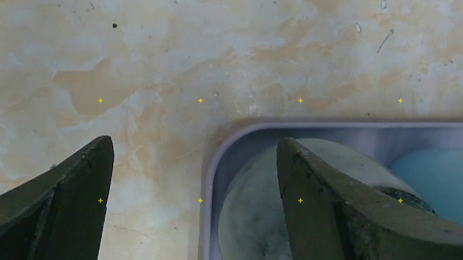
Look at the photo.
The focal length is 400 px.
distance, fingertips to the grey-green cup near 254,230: 2 in
